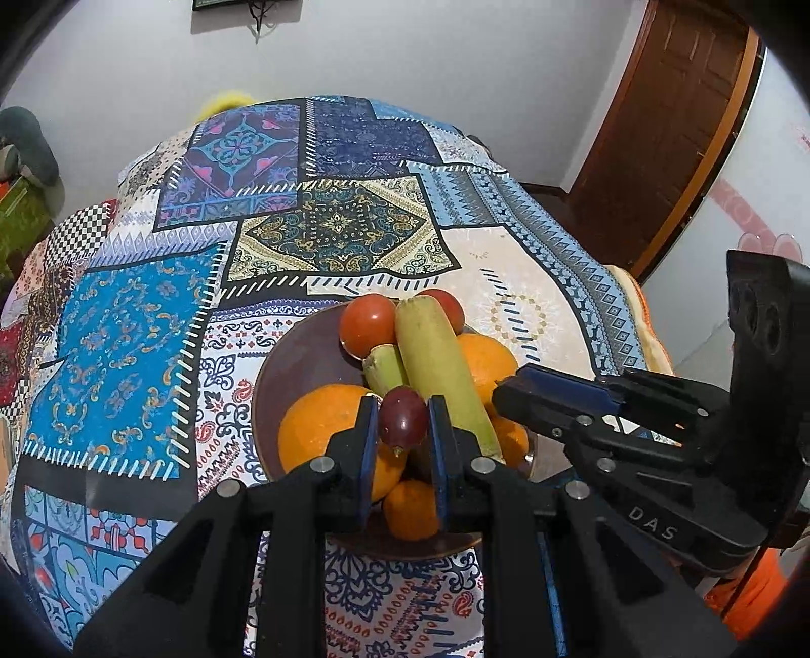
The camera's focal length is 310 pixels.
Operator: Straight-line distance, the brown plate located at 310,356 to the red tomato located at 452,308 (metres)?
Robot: 0.106 m
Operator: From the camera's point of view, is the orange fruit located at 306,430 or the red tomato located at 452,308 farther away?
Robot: the red tomato
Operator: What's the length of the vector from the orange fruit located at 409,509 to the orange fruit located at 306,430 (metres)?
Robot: 0.064 m
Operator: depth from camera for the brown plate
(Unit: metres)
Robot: 0.208 m
